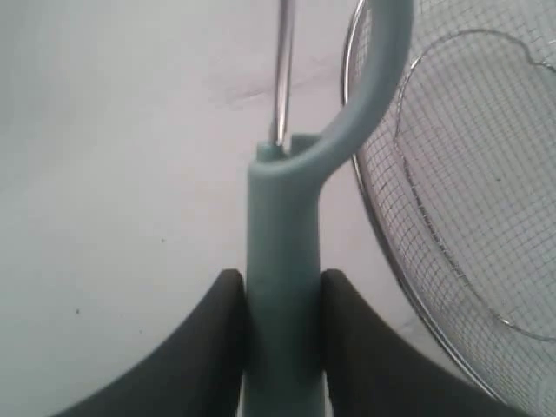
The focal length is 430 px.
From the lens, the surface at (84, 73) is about 0.266 metres away.
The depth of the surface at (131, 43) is 0.267 metres.
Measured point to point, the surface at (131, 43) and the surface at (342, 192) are 0.162 metres apart.
